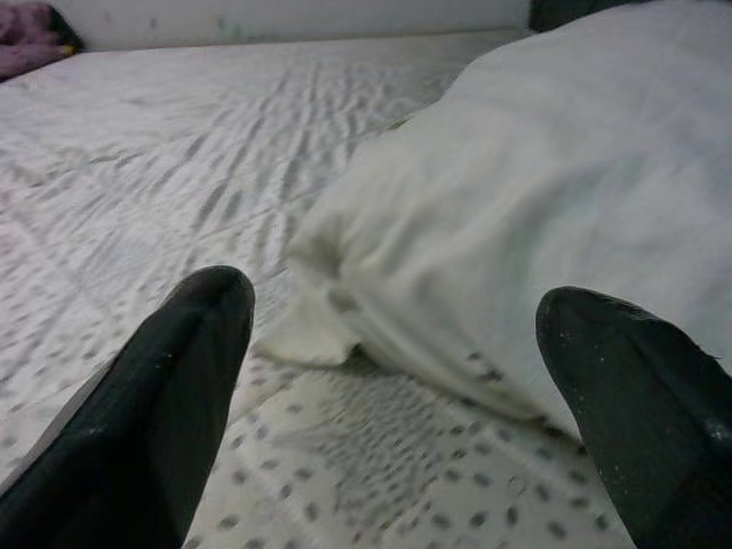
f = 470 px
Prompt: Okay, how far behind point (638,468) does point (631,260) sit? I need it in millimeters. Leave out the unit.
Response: 113

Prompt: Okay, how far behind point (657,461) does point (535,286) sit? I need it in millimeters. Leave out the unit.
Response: 135

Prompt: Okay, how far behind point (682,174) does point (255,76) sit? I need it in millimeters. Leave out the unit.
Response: 777

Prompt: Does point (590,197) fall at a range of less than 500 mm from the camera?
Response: yep

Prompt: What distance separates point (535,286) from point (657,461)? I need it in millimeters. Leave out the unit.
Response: 140

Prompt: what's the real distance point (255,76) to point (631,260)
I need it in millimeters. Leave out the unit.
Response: 944

